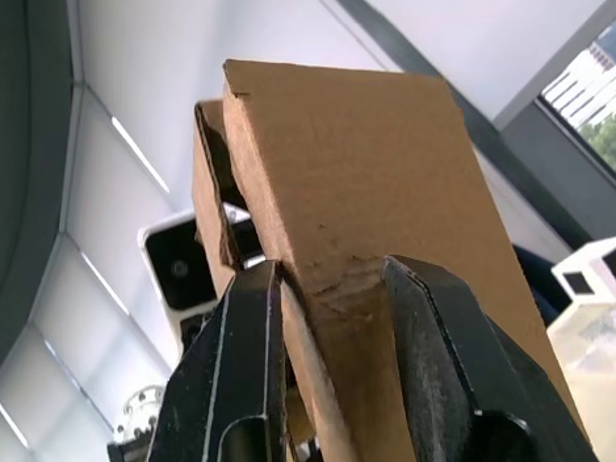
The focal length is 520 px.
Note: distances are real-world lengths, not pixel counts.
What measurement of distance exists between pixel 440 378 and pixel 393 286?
2.6cm

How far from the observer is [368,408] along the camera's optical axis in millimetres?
94

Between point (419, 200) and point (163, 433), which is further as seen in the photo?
point (419, 200)

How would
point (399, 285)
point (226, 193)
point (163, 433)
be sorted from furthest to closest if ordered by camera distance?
1. point (226, 193)
2. point (399, 285)
3. point (163, 433)

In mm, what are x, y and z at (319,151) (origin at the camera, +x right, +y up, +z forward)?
(2, 16, 108)

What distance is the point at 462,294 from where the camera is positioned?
76 millimetres

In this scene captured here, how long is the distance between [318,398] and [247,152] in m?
0.052

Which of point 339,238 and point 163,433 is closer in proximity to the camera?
point 163,433

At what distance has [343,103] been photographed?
0.386ft

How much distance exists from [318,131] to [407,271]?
0.039 meters

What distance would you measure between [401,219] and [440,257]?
1.4 cm

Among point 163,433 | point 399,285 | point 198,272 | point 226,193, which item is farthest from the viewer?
point 198,272

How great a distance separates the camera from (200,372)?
6.7cm

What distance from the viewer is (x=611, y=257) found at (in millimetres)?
601

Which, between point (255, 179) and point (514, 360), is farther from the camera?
point (255, 179)

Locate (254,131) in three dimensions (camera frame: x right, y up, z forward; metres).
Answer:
(-0.011, 0.019, 0.102)

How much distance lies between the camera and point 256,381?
0.064 metres

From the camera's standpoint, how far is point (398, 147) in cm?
12.2

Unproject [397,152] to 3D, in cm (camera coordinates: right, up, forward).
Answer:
(2.1, 1.8, 12.1)

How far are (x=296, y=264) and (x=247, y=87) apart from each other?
0.037m

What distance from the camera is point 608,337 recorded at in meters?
0.552

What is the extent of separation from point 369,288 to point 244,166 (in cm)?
3.7

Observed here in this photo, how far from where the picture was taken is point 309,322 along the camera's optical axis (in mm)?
98
